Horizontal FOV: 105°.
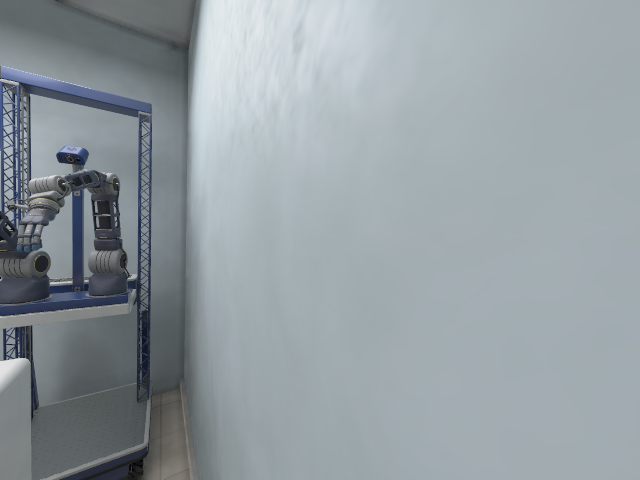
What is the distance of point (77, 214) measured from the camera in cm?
119.2

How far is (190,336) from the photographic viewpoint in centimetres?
152.0

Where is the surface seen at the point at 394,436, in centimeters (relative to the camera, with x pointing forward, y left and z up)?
(19.0, -5.8, -15.2)

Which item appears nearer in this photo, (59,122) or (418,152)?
(418,152)

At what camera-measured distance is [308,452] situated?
0.300m

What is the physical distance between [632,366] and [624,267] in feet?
0.124

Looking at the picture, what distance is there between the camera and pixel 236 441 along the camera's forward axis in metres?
0.584

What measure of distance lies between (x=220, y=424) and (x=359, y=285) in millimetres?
801

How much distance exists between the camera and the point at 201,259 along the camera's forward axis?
112.8cm

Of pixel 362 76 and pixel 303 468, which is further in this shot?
pixel 303 468

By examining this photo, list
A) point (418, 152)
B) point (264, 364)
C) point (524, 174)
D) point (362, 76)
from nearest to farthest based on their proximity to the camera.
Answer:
point (524, 174) → point (418, 152) → point (362, 76) → point (264, 364)

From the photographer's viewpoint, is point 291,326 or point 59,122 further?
point 59,122

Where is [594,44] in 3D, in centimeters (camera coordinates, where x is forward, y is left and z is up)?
(10.4, -11.6, 8.2)

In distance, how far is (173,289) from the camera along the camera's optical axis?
1.841 m

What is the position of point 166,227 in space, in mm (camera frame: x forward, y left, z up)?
(1798, 1123, 91)

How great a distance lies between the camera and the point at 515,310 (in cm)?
12.6

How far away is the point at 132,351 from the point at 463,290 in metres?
2.239

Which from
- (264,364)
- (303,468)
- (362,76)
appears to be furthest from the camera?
(264,364)

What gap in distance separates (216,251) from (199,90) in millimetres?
941

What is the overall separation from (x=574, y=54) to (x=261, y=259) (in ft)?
1.380

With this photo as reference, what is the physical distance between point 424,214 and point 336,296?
4.99 inches

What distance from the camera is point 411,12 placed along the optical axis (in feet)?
0.592

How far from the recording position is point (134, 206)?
5.551 feet
